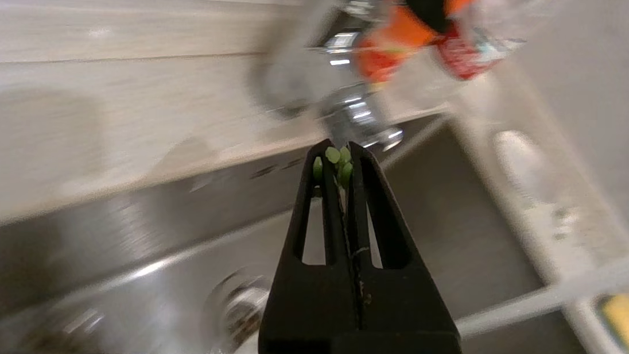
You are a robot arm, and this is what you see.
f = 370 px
which is nearer, point x=20, y=68 or point x=248, y=244
point x=20, y=68
Is distance camera to point x=93, y=123 smaller than 4.3 inches?
No
At what distance from the camera does point x=46, y=77 appear? (in inches) Leave out the unit.
7.9
Point x=57, y=114 and point x=537, y=11: which is further from the camera?
point x=537, y=11
Is it more than 5.7 inches from the camera to point x=169, y=47?
Yes
What's the distance between point x=248, y=244 and point x=20, y=68? (in inches) Leave out the unit.
12.6
